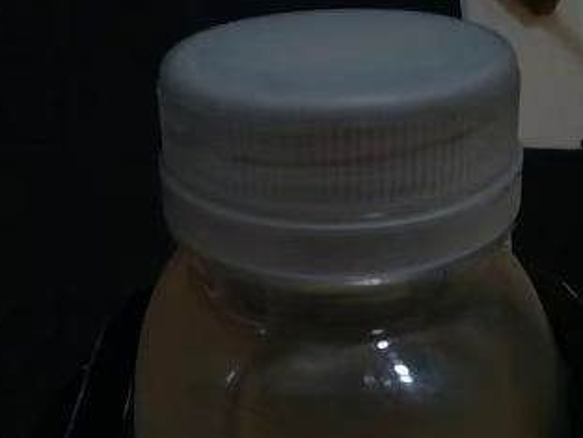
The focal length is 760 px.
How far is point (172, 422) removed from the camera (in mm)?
71

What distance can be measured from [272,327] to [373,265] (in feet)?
0.03

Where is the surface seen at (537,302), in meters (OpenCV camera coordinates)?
(0.025, 0.008, 0.078)

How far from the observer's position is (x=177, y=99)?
0.06 metres

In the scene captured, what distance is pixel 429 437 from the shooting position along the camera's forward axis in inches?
2.66

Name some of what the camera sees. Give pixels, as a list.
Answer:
- clear plastic bottle (341, 323)

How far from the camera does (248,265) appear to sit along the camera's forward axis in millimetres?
65

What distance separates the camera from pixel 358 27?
2.84 inches

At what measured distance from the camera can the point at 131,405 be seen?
74 millimetres

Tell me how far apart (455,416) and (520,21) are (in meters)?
0.41

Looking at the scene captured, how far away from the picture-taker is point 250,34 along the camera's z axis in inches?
2.83

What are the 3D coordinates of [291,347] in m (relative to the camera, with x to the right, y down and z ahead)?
(0.000, 0.011, 0.067)

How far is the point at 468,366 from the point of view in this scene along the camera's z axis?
0.227 feet

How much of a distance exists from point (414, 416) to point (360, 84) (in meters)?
0.03
